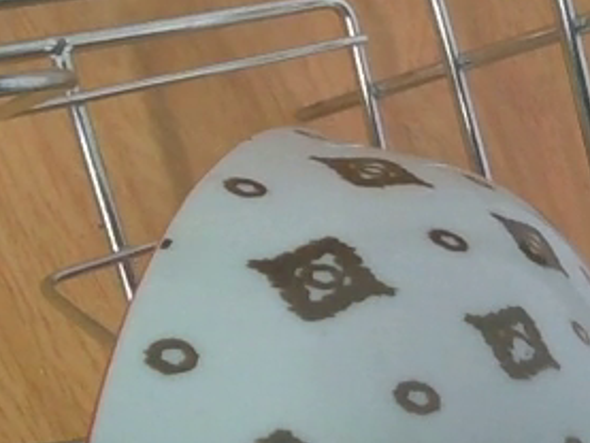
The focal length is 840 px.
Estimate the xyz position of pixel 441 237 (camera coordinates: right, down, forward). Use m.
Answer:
(0.016, 0.002, 0.092)

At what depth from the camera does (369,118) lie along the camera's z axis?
215mm

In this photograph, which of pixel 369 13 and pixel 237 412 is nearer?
pixel 237 412

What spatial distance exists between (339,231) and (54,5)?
4.65 inches

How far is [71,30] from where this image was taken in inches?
7.31

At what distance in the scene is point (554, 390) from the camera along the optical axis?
8.2 centimetres

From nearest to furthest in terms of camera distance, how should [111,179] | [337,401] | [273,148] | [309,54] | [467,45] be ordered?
[337,401]
[273,148]
[111,179]
[309,54]
[467,45]

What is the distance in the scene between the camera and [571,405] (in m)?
0.082

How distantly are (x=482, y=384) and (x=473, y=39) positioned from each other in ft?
0.566

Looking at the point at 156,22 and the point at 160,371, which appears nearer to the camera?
the point at 160,371

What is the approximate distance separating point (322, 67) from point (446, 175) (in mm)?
113

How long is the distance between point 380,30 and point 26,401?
0.123m

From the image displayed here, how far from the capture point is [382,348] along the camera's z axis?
80mm

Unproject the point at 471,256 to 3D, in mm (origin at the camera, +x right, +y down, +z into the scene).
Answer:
(19, 4, 90)

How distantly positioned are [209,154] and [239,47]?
0.088ft

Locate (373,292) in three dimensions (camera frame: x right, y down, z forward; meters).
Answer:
(0.008, 0.007, 0.085)

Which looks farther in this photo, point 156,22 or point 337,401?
point 156,22

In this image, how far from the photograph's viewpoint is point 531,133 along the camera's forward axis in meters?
0.243

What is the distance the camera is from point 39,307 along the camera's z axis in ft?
0.593

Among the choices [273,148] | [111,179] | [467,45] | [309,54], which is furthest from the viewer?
[467,45]

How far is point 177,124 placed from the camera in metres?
0.196

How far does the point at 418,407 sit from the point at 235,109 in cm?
13.4

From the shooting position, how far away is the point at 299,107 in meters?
0.210
